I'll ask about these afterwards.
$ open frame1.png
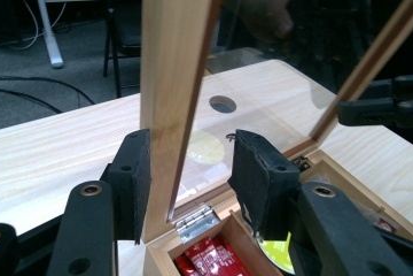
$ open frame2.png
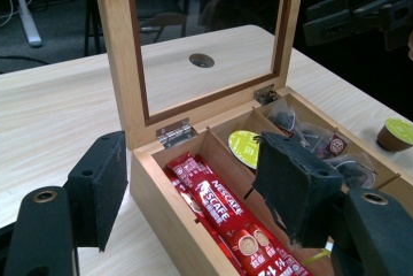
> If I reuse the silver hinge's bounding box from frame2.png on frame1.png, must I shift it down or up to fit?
Down.
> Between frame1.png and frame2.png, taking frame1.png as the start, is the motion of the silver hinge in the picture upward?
Yes.
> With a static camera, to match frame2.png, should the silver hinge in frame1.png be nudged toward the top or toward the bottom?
Toward the top.
